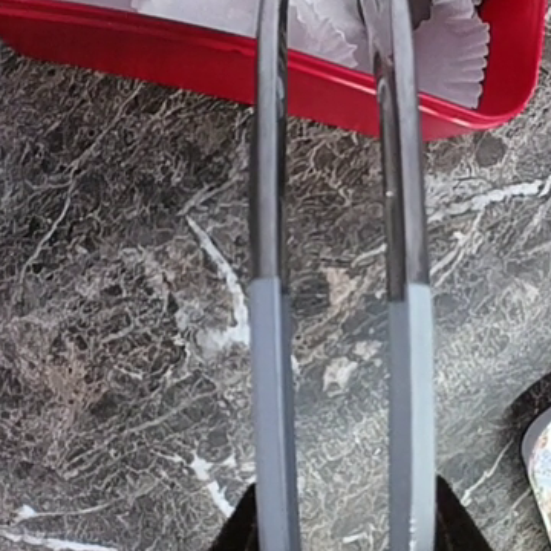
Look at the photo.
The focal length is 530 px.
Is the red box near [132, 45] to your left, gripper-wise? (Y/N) Y
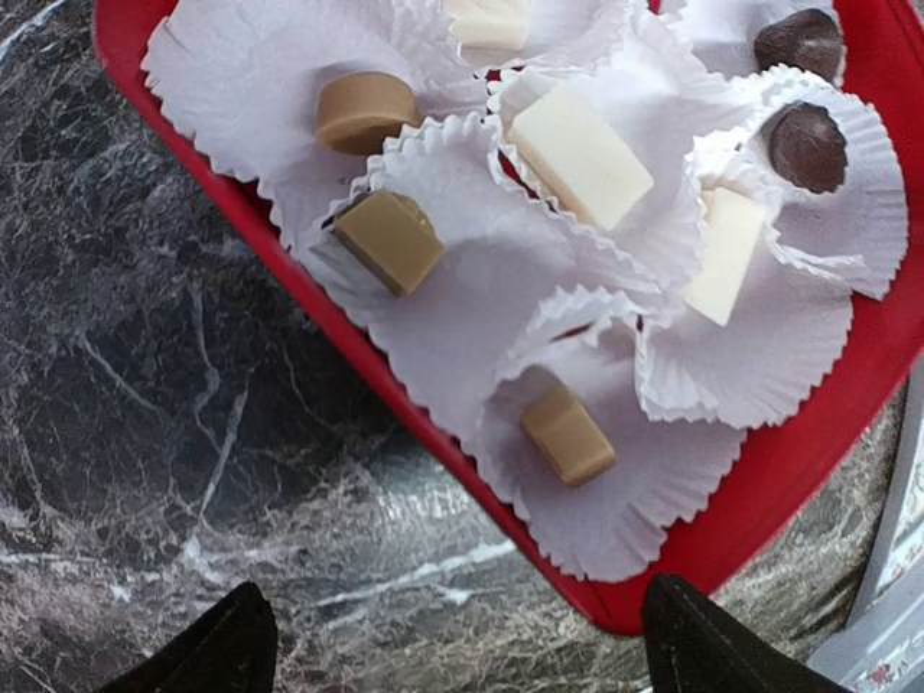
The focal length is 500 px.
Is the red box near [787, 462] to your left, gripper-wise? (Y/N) N
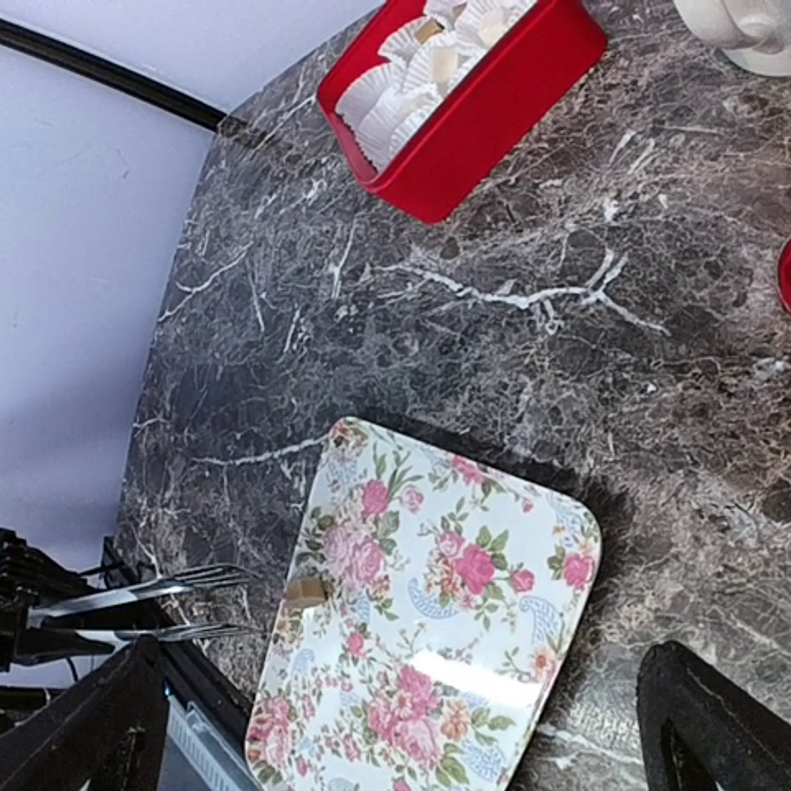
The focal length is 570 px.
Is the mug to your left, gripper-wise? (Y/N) N
